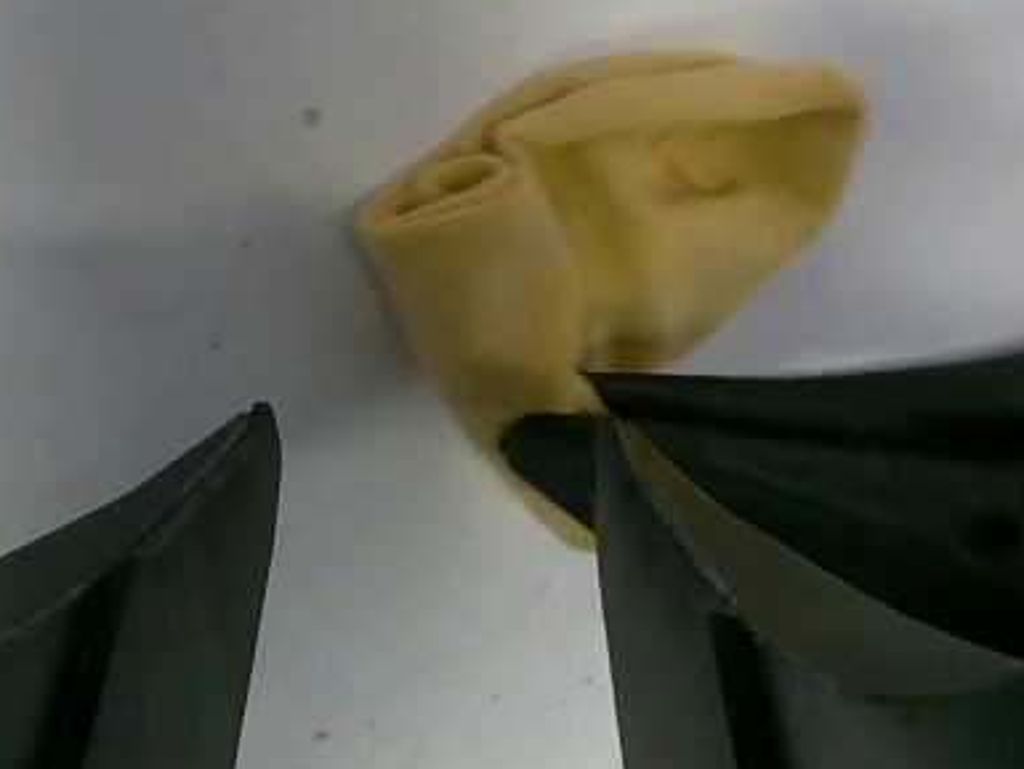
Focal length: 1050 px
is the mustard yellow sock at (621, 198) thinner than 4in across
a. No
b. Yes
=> b
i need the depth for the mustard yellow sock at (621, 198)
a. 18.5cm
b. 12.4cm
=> a
